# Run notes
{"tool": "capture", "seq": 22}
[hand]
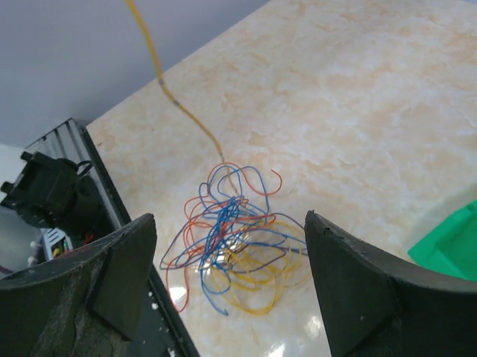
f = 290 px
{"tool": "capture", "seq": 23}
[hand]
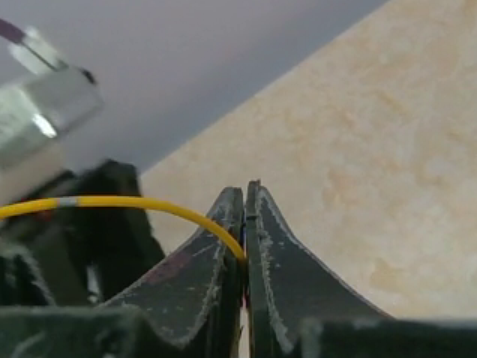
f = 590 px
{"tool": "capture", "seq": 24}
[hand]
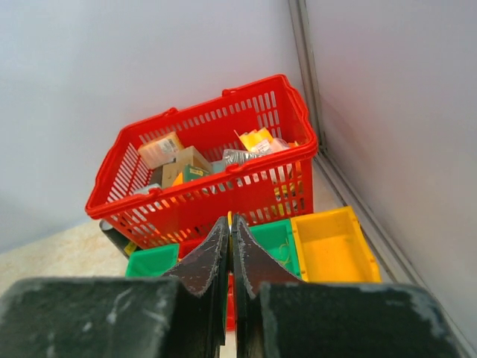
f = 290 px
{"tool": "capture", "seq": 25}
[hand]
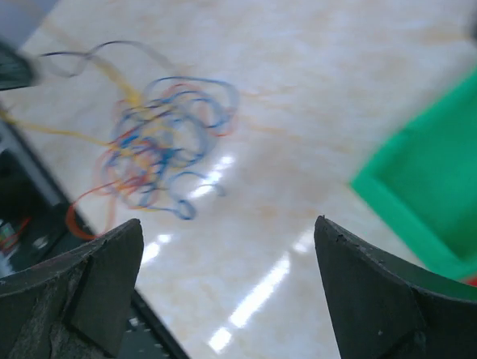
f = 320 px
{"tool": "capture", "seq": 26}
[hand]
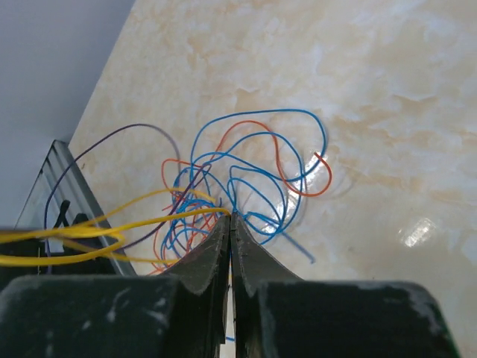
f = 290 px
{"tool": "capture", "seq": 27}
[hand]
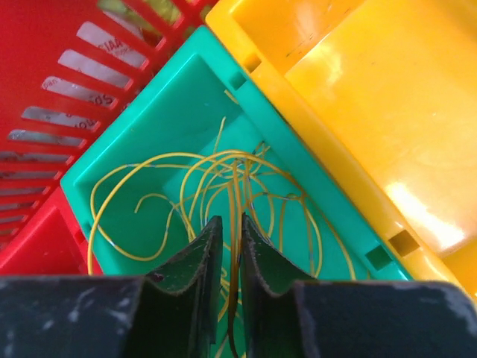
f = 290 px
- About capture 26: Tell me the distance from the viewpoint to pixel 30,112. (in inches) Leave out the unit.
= 20.6
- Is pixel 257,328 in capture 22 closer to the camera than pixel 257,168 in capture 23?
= yep
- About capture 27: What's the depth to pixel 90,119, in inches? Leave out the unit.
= 6.5
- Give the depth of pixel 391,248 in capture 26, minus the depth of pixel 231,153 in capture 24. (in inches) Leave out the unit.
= -19.8
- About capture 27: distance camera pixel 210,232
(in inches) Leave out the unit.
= 4.6
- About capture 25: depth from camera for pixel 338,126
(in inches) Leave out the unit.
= 14.0
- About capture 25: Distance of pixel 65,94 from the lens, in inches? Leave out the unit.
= 19.9
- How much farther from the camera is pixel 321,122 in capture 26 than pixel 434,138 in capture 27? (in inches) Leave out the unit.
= 3.2
